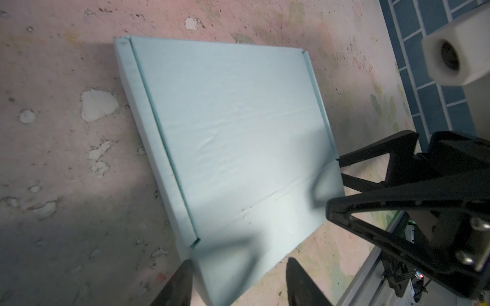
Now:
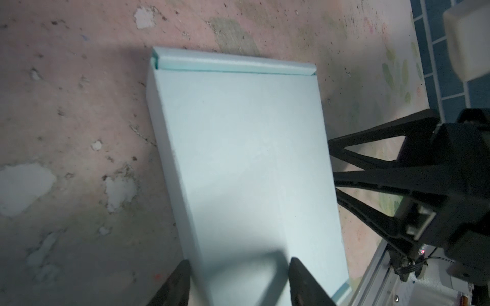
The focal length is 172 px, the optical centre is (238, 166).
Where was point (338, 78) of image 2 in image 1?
[330, 95]
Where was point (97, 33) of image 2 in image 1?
[161, 26]
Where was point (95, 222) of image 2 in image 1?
[136, 143]
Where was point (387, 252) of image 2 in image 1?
[381, 261]
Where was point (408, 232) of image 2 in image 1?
moved
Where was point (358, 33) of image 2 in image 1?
[348, 67]
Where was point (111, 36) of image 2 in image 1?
[168, 29]
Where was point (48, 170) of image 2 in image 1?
[114, 98]
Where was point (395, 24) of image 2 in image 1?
[381, 67]
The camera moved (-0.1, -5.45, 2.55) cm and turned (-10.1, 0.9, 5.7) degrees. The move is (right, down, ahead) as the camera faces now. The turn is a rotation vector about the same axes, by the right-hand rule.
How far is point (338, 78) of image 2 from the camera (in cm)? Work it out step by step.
In image 1: (330, 95)
Lens distortion: small, but non-square pixels can throw off triangulation
Estimated depth ≈ 20.7 cm
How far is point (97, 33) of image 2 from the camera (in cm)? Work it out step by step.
In image 1: (161, 26)
Lens distortion: small, but non-square pixels can throw off triangulation
Estimated depth ≈ 9.1 cm
